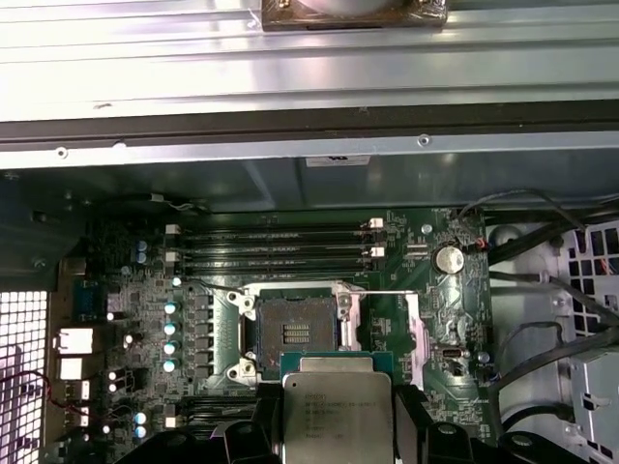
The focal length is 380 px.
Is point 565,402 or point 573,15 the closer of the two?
point 565,402

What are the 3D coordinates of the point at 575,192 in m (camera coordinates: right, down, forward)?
(0.178, -0.030, 0.253)

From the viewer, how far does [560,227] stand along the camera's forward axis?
283 millimetres

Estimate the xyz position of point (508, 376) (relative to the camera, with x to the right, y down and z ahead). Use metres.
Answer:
(0.126, 0.088, 0.240)

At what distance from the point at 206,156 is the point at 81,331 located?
187mm

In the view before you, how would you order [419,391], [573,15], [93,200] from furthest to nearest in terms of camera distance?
[573,15] > [93,200] > [419,391]

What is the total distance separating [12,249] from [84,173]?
6.0 cm

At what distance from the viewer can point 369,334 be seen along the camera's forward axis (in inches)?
10.96

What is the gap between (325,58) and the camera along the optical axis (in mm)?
329

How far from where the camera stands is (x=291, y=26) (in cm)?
33.0

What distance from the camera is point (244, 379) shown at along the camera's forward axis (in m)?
0.276

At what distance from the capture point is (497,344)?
0.939 ft

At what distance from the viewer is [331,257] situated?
0.284 meters

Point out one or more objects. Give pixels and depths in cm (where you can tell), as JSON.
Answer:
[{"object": "thin lever rod", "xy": [392, 291]}, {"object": "cpu cover", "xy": [418, 334], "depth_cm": 22.7}]

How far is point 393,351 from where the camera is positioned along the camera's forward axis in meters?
0.275

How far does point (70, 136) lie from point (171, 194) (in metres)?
0.108

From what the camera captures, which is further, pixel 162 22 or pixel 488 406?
pixel 162 22

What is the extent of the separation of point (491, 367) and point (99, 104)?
381 millimetres
